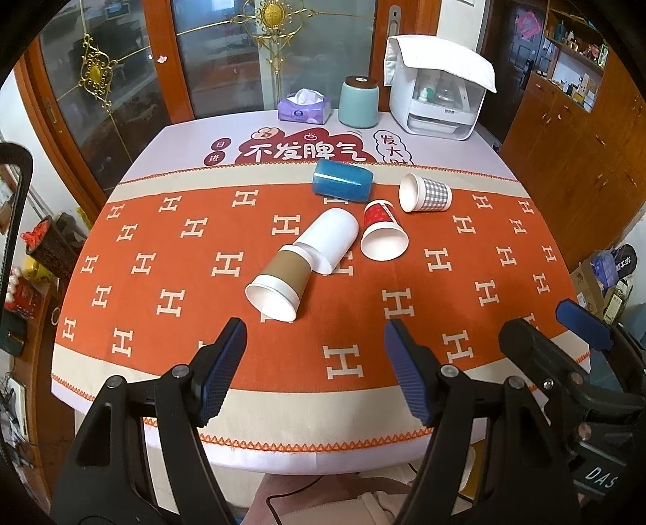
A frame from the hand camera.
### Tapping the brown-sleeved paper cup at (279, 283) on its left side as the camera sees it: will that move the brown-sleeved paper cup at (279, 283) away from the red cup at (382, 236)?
no

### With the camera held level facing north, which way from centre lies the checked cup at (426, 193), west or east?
east

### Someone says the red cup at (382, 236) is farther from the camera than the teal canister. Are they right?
no

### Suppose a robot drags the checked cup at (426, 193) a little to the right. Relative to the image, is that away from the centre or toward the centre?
away from the centre

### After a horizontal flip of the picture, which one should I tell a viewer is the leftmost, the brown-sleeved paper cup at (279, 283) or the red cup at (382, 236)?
the red cup

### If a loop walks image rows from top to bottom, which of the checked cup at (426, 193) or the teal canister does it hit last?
the checked cup

